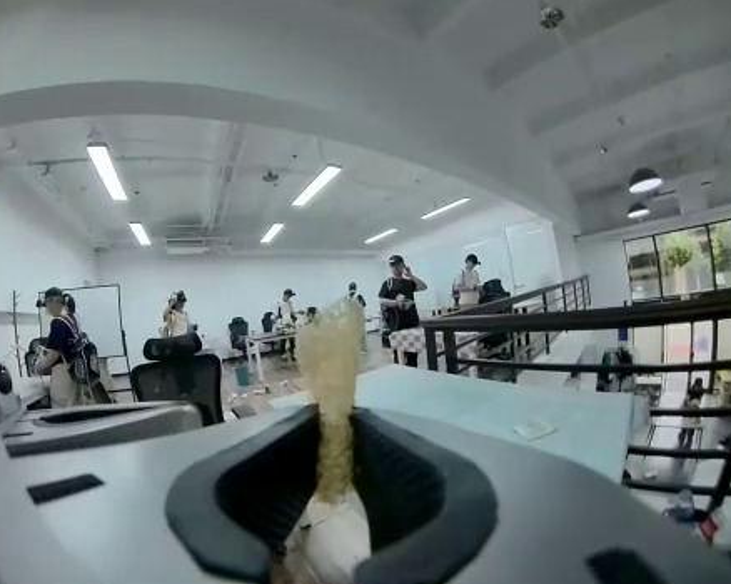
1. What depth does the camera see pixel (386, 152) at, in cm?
157.9
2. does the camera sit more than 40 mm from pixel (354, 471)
Yes
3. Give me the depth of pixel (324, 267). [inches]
215.1
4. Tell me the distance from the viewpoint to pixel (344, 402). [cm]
10.1
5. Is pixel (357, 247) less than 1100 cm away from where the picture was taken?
Yes
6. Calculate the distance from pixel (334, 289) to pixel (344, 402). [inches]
217.0
